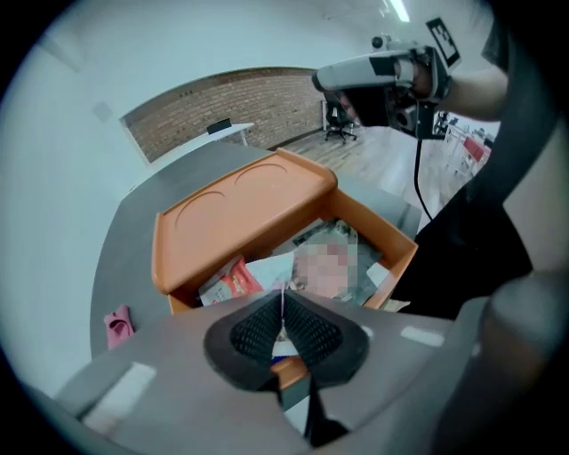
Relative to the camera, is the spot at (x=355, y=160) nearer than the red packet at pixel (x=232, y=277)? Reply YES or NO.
NO

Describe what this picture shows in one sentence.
A wide-angle view from a gripper shows an orange box holding packets and other items on a grey table, with a pink cloth to the left and a person holding another device on the right.

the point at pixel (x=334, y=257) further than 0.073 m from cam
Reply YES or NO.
YES

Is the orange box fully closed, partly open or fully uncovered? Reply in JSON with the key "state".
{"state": "partly open"}

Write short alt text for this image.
A gripper reaches toward an orange container of assorted items on a grey table in a bright room.

